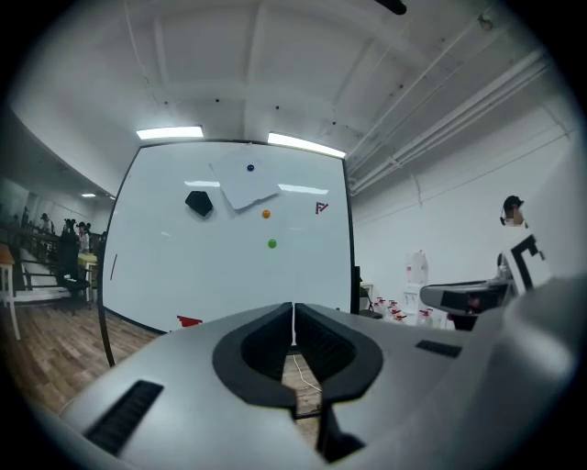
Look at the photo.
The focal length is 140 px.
depth offset the spot at pixel (365, 156) relative to the spot at pixel (282, 294) - 7.1ft
distance from camera to the spot at pixel (341, 303) - 1.7ft
depth at the spot at pixel (375, 281) - 8.9ft
viewer distance to the spot at pixel (391, 294) - 7.4ft
distance from camera to the spot at pixel (197, 238) - 1.6ft
depth reading for the spot at pixel (397, 296) - 6.7ft
